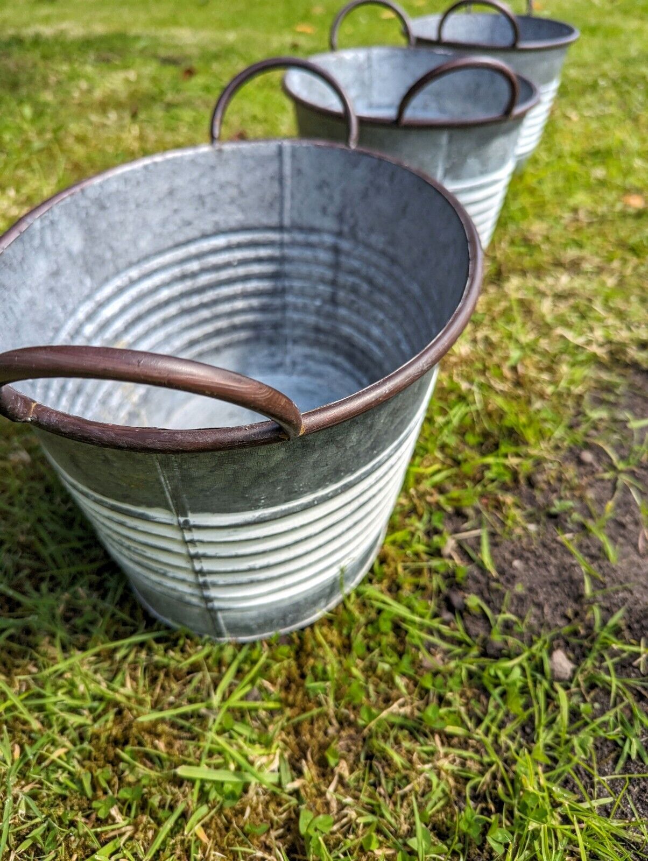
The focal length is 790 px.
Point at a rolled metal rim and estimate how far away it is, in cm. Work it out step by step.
Position in the image: (429, 122)
Edge pixels: (284, 91), (537, 97)
Apparent span = √((537 - 284)² + (97 - 91)²) = 253 px
True span ≈ 25.9 cm
Depth = focal length × true span / apparent span = 790 × 25.9 / 253 = 80.9 cm
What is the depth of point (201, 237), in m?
0.763
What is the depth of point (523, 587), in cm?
72.9
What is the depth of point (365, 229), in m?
0.752
